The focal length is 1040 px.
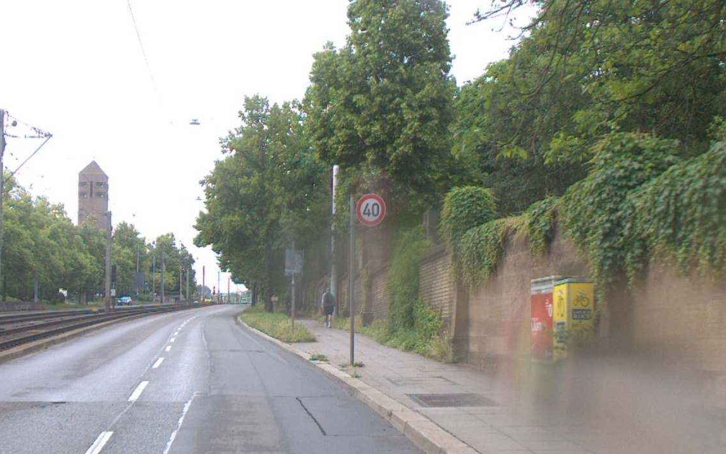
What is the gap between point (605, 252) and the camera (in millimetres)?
11658

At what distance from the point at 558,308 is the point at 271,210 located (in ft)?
213

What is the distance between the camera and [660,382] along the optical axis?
36.3 ft

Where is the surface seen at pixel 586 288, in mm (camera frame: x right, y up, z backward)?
(2638, -702, -12592)

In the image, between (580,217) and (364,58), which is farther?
(364,58)

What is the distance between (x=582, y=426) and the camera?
1030cm

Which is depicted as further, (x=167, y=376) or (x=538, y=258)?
(x=167, y=376)

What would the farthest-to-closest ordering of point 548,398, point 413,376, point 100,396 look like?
point 413,376, point 100,396, point 548,398

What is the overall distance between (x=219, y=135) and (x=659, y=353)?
7006cm

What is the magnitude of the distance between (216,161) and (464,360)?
6069 centimetres

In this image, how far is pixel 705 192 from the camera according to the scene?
31.5ft

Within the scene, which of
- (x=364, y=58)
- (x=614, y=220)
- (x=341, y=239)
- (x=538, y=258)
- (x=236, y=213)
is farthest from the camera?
(x=236, y=213)

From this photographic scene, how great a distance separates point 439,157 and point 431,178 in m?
1.02

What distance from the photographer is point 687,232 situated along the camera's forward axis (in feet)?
33.0

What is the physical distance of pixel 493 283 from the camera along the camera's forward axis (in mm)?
18811

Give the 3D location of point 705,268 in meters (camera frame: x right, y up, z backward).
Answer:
(3.13, -0.37, -9.85)

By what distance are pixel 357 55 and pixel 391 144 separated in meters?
5.09

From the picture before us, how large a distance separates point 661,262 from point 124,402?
6.61m

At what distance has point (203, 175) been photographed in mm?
79452

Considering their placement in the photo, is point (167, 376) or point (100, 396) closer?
point (100, 396)

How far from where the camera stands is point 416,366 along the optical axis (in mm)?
18559

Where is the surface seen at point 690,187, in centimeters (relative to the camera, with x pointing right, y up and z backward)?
(298, 34, -982)

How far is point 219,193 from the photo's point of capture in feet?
256
